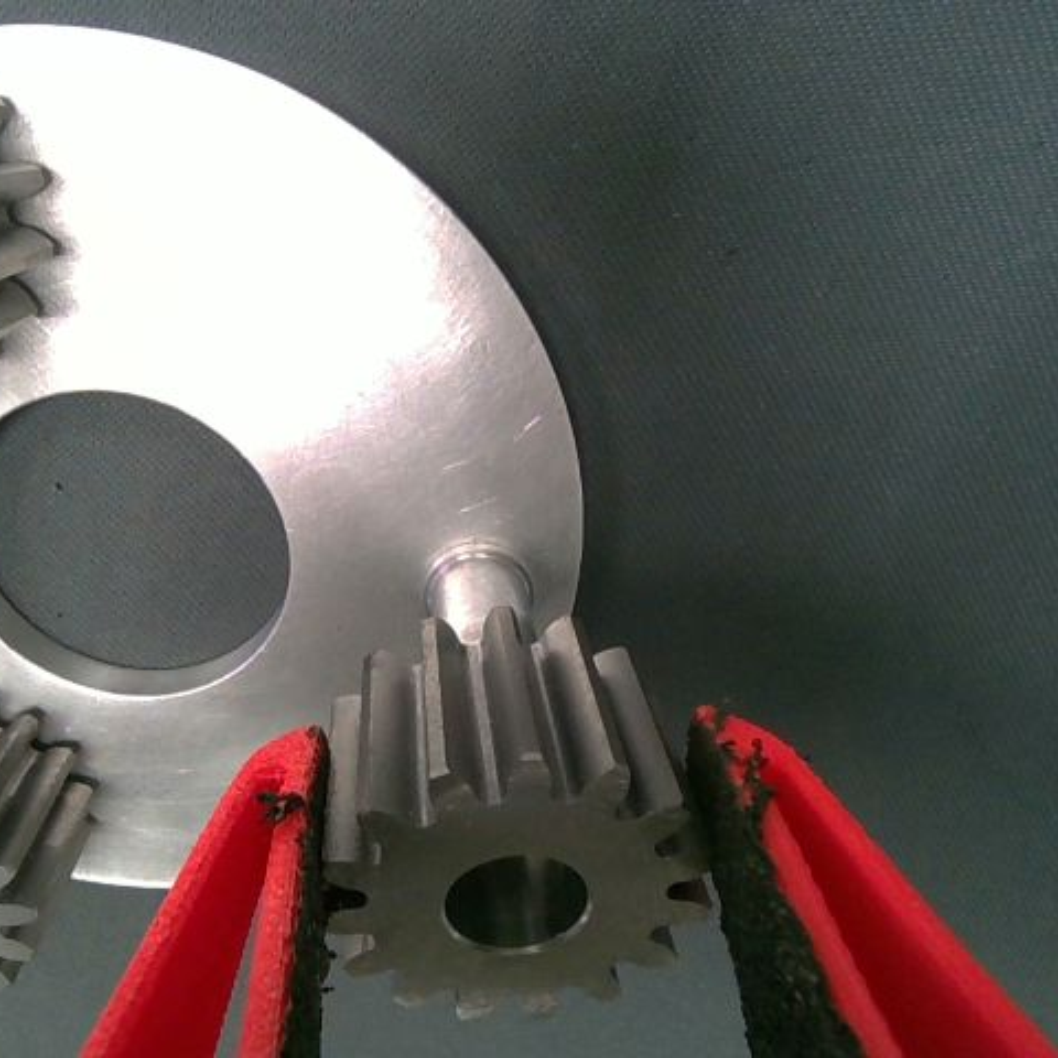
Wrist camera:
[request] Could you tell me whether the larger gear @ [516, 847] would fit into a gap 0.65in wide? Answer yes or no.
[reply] No.
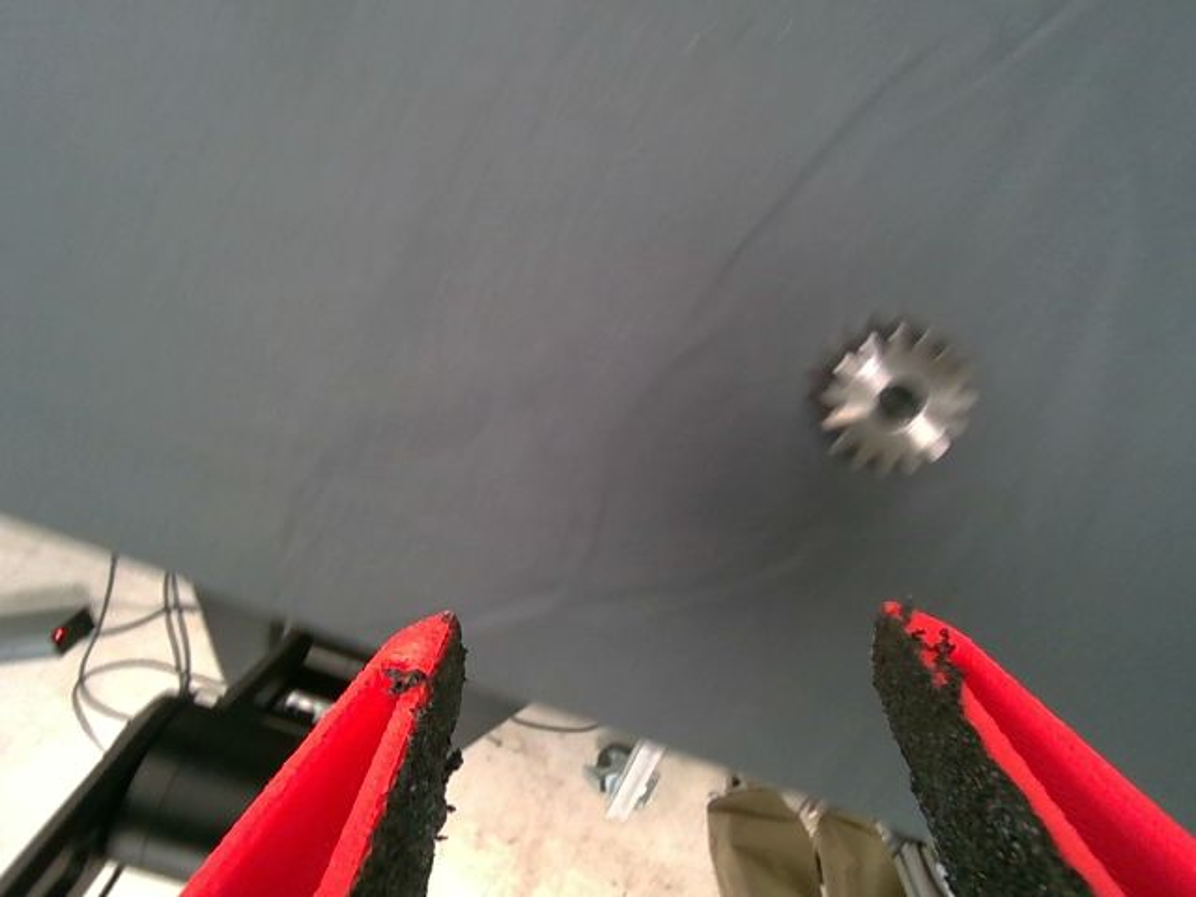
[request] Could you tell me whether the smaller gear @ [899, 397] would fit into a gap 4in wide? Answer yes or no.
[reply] Yes.
